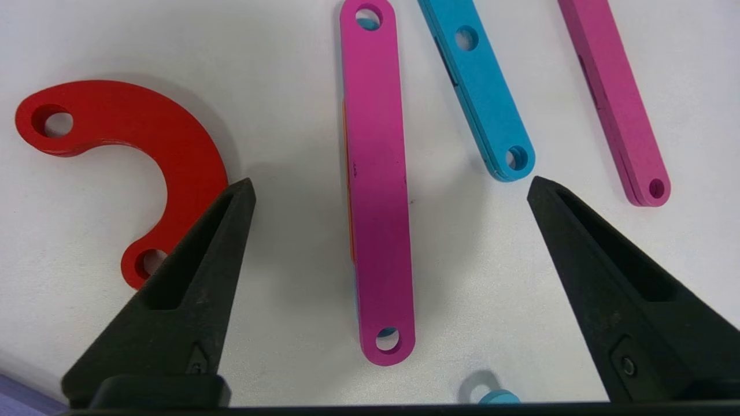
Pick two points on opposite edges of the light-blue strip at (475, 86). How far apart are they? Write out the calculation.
Real size ~ 1.9 cm
Opposite edges: (457, 94), (503, 75)
Size in the image = sqrt((503 - 457)**2 + (94 - 75)**2) = 50 px
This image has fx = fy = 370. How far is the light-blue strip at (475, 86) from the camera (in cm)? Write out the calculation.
Depth = focal length * real size / size in the image = 370 * 1.9 / 50 = 14.1 cm
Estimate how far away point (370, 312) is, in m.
0.128
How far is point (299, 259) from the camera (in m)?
0.132
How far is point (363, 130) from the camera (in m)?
0.128
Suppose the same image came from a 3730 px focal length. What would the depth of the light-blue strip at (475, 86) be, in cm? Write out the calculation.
Depth = focal length * real size / size in the image = 3730 * 1.9 / 50 = 141.7 cm
